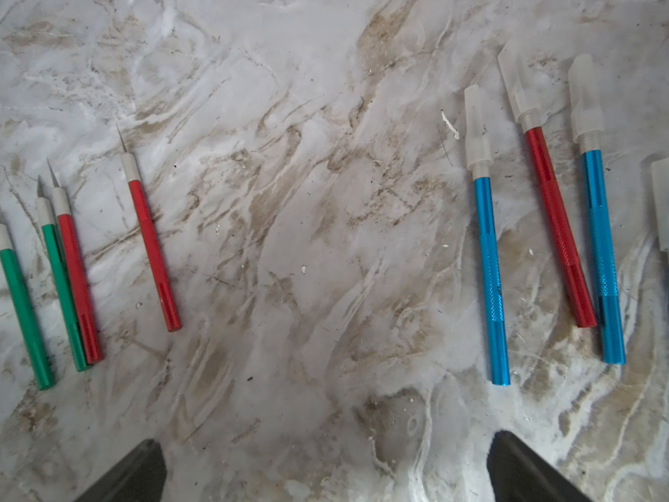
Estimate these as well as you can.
The in-plane displacement between the gripper axis and the frosted cap near [584, 96] amounts to 13.4 centimetres right and 8.7 centimetres up.
From the end effector fingertips to the green knife near [3, 239] it is 25.4 centimetres.
Ignoring sideways offset, the frosted cap near [584, 96] is ahead of the fingertips along the gripper's pointing direction by 12.2 centimetres.
